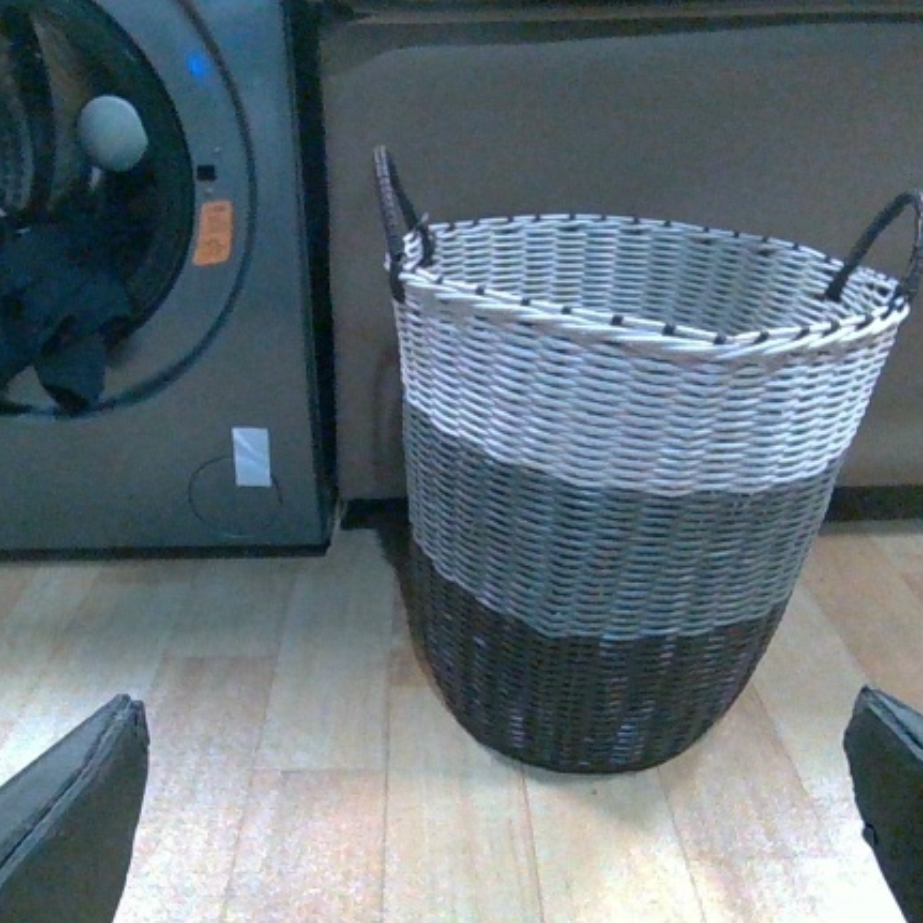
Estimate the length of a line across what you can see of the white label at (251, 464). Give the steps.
True size ≈ 7.3 cm
Endpoints: (250, 428), (253, 488)
Size in pixels = sqrt((253 - 250)^2 + (488 - 428)^2) = 60 px
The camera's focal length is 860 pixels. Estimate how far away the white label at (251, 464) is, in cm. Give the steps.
Distance from the camera = focal length * true size / size in pixels = 860 * 7.3 / 60 = 104.6 cm
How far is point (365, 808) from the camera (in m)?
0.744
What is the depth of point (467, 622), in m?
0.751
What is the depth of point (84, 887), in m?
0.085
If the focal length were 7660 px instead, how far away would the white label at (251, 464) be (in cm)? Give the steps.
Distance from the camera = focal length * true size / size in pixels = 7660 * 7.3 / 60 = 932.0 cm
